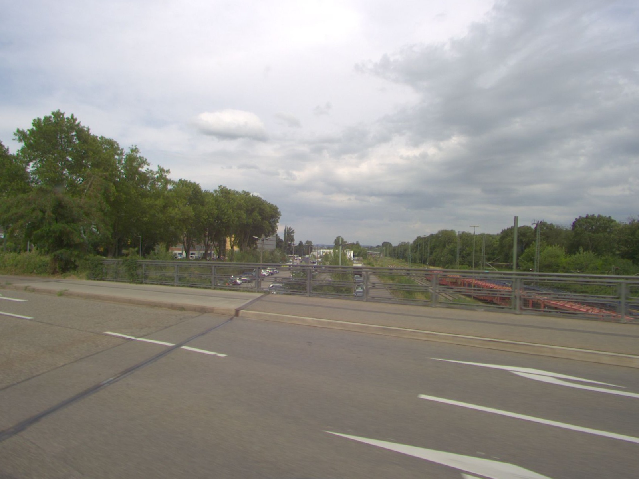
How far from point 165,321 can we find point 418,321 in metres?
5.81

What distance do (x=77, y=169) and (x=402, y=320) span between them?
194 ft

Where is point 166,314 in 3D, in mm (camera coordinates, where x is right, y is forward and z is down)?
(-4039, 10136, 1906)

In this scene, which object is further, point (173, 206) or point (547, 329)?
point (173, 206)

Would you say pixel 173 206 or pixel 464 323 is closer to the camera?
pixel 464 323

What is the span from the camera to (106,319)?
9.00m

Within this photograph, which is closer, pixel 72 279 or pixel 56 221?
pixel 72 279

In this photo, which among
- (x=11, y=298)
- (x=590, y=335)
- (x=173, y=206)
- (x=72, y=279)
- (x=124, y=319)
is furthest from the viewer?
(x=173, y=206)

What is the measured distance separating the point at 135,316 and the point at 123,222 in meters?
72.6

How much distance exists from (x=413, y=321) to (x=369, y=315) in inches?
43.1

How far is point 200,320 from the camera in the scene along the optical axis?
9234mm

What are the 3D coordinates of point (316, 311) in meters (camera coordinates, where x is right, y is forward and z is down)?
(-0.09, 10.10, 1.80)

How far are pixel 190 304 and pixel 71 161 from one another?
55.6 meters

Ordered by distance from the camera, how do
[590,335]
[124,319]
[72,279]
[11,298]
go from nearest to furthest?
1. [590,335]
2. [124,319]
3. [11,298]
4. [72,279]

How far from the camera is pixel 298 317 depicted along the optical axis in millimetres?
9115

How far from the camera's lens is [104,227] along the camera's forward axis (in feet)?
75.4

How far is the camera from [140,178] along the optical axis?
67.3m

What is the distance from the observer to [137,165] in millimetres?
66744

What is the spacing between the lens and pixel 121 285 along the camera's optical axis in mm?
16602

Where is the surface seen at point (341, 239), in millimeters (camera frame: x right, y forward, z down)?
(2083, 37904, -10)

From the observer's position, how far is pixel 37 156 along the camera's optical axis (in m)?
50.9

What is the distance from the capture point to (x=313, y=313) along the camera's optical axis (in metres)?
9.94

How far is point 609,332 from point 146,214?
6601 centimetres
